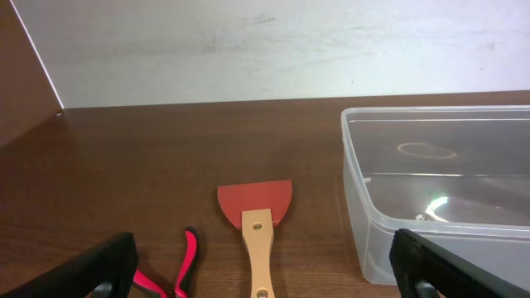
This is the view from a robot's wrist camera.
To move the pliers at [142, 281] away from the middle of the image, do I slide it left or right? Left
After flipping this image so left swaps with right, is the container at [436, 158] on the right or left? Left
Where would you grab the pliers at [142, 281], its left or right side, to pull it in toward the middle of the image? Right
